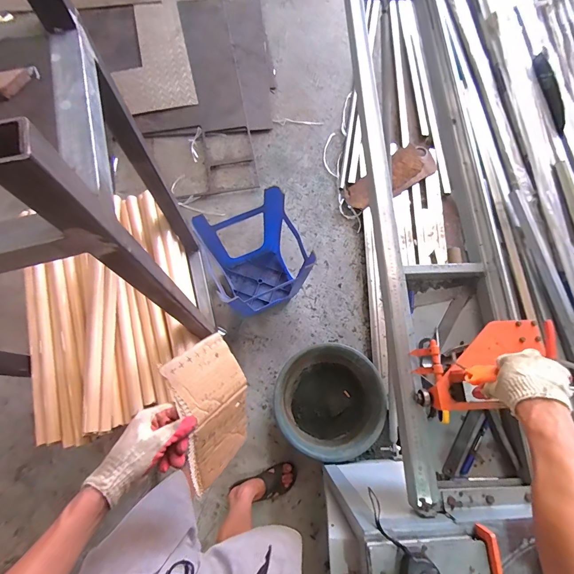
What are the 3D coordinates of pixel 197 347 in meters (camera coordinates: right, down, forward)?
(-0.158, 0.107, 0.579)

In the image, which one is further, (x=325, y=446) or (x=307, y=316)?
(x=307, y=316)

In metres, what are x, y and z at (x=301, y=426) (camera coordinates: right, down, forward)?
(0.056, 0.530, 1.252)

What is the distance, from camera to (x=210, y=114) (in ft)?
5.478

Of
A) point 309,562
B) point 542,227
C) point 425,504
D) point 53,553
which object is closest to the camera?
point 53,553

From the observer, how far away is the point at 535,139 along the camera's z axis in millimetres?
1485

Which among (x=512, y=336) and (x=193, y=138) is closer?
(x=512, y=336)

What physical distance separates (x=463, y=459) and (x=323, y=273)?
0.893 m

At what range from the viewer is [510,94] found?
1588mm

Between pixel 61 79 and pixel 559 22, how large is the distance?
7.858 ft

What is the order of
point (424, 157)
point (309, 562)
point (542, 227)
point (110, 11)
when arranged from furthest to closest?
1. point (110, 11)
2. point (424, 157)
3. point (542, 227)
4. point (309, 562)

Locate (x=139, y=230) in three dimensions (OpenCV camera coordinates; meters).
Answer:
(-0.411, -0.156, 0.916)

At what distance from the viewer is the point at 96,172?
37.4 cm

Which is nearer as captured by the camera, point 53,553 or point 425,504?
point 53,553

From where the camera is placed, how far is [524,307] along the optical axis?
133.6 centimetres

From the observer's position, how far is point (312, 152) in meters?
1.670

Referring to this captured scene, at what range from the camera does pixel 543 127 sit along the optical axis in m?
1.497

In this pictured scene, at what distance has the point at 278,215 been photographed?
121.9cm

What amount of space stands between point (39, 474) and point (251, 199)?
140.4 cm

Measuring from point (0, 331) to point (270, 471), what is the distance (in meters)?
1.299

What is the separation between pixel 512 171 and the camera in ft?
4.822

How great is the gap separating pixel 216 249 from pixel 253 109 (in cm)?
88.2

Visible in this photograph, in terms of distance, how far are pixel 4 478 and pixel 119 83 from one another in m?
1.789
